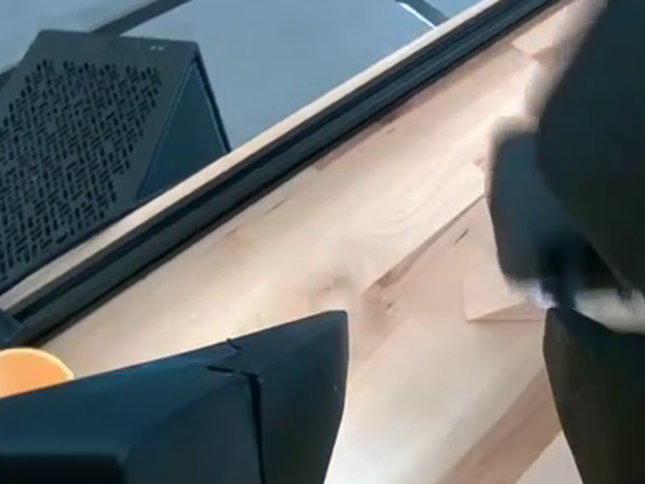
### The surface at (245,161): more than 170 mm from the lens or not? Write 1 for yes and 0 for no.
1

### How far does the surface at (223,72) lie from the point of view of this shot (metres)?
1.679

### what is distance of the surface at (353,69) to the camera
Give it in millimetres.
1649

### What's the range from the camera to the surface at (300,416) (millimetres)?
75

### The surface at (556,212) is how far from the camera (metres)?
0.161

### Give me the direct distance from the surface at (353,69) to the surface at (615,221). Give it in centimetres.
161.7

